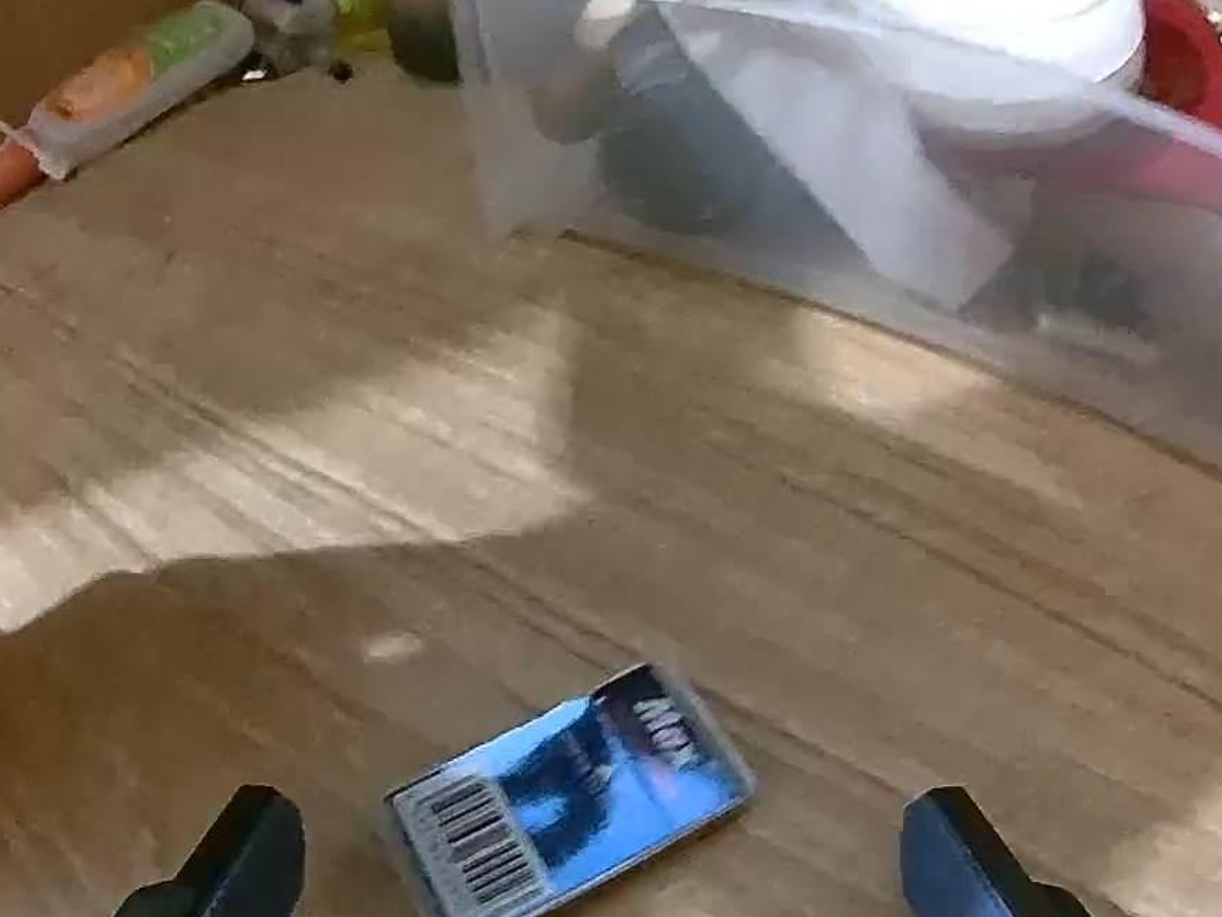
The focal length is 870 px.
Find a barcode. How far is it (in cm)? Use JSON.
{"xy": [471, 848], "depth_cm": 11.7}
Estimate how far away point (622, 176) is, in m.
0.192
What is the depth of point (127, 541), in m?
0.165
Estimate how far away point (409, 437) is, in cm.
17.6
